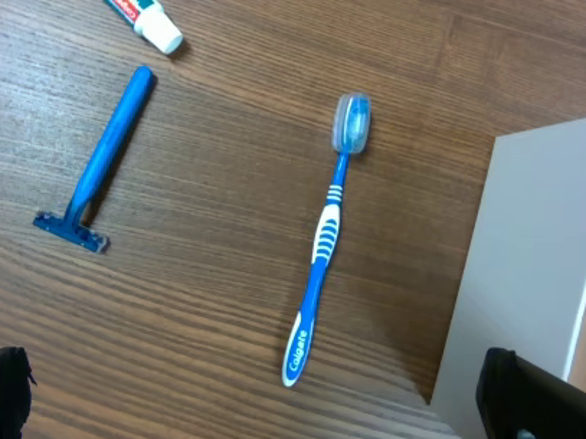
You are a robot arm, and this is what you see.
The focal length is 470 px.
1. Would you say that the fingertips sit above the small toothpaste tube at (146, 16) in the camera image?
No.
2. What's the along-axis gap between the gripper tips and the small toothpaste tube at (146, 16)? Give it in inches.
Counting only the direction the gripper points, the small toothpaste tube at (146, 16) is ahead of the jaw tips by 8.5 inches.
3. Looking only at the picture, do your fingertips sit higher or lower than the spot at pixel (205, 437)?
In the picture, the fingertips appear higher than the spot at pixel (205, 437).
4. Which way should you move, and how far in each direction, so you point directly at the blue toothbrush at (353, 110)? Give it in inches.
To aim the arm at the blue toothbrush at (353, 110), jog it 2.3 inches right and 0.0 inches up.
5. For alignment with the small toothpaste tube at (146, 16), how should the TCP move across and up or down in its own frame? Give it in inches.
The alignment correction needed for the small toothpaste tube at (146, 16) in the end effector's frame is 2.5 inches left and 2.1 inches up.
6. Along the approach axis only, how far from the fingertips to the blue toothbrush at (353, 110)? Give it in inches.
Looking down the gripper's axis, the fingertips are behind the blue toothbrush at (353, 110) by 8.0 inches.
